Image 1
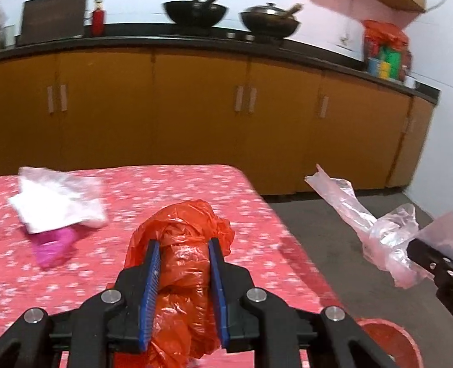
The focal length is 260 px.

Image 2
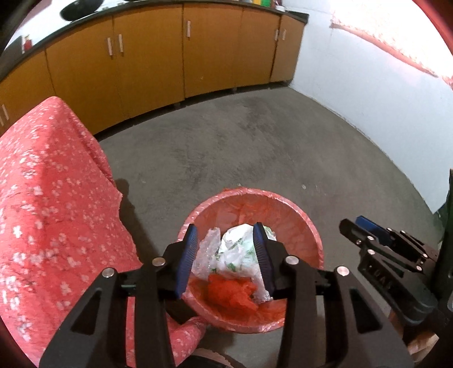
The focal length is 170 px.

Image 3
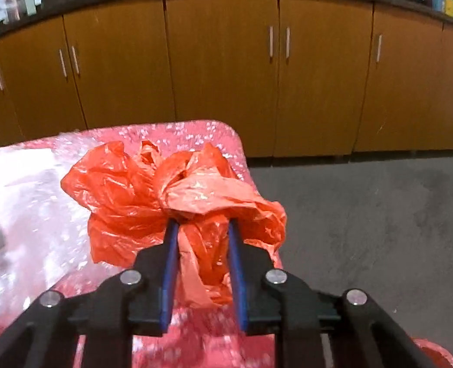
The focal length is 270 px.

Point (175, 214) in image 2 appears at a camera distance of 625 millimetres.
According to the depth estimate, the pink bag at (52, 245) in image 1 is 238 millimetres from the camera.
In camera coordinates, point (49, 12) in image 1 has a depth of 966 millimetres.
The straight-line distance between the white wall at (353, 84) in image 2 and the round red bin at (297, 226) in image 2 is 1461 millimetres.
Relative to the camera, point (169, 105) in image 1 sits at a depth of 978 millimetres.
